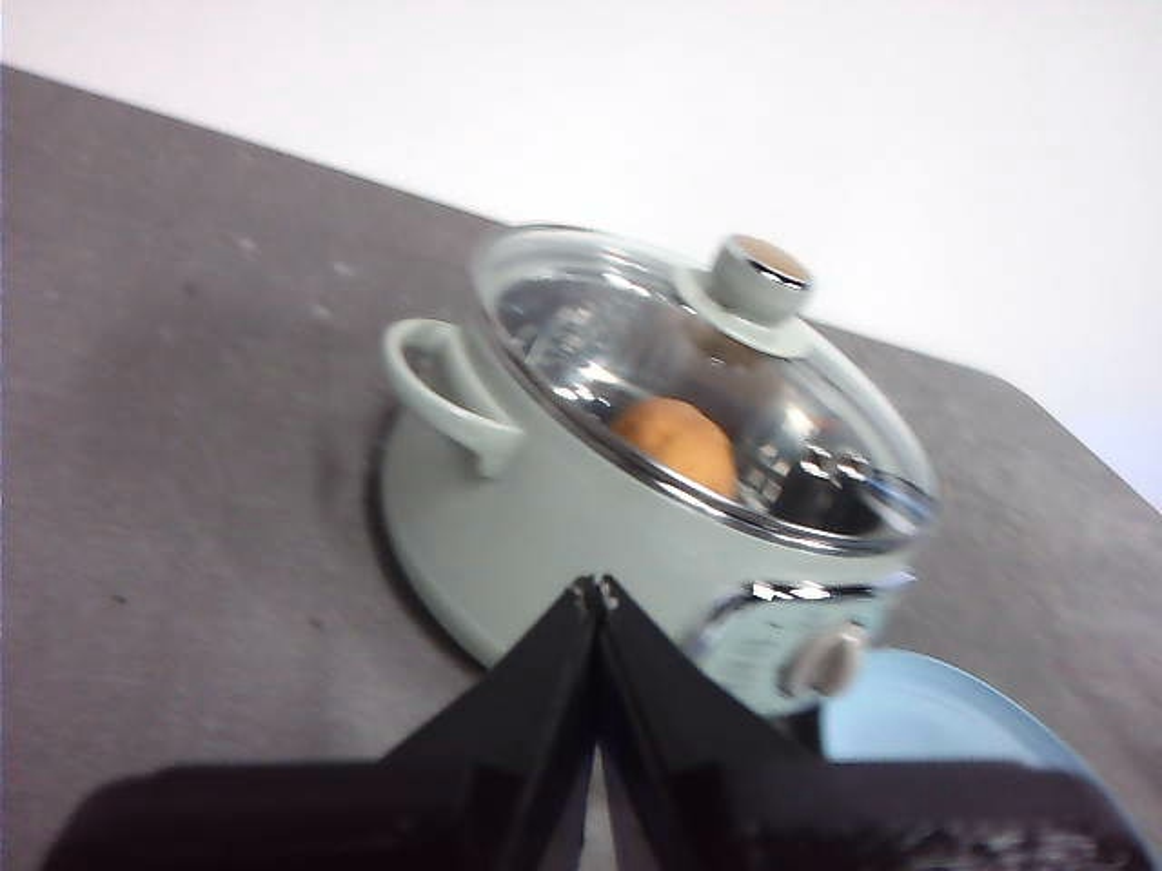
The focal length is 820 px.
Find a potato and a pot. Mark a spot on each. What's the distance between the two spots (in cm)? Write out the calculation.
Potato: pixel (676, 441), depth ≈ 37.4 cm
Pot: pixel (527, 527), depth ≈ 30.4 cm
Difference across the image ≈ 6.9 cm
Depth difference = 37.4 − 30.4 = 7.0 cm
Straight-line distance = √(difference across the image² + depth difference²) = √(6.9² + 7.0²) = 9.8 cm
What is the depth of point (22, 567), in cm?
30.7
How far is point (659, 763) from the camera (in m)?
0.077
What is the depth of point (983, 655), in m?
0.548
